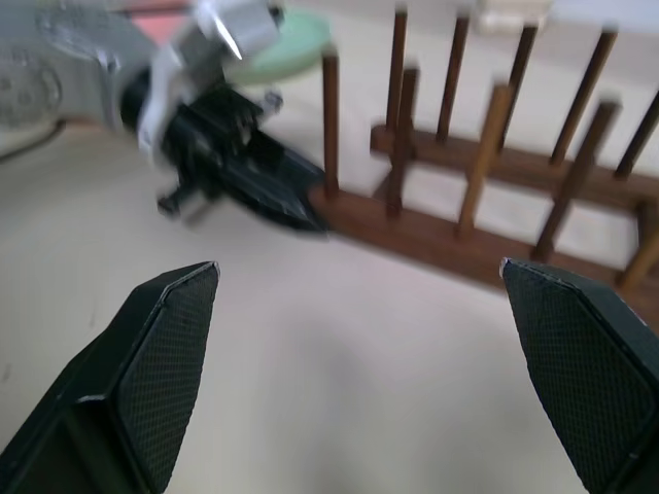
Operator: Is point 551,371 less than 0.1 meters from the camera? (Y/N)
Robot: Y
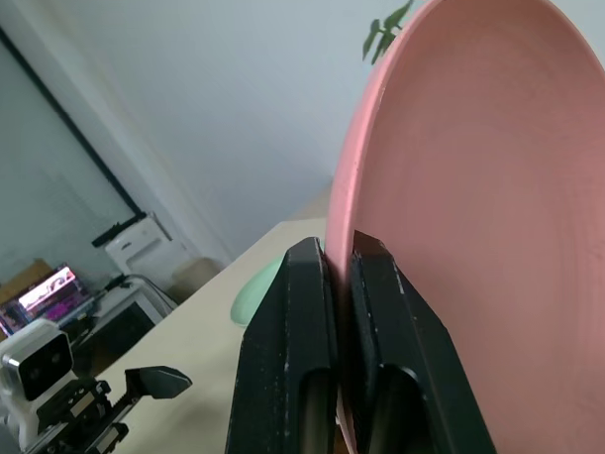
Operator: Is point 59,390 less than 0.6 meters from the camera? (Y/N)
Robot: Y
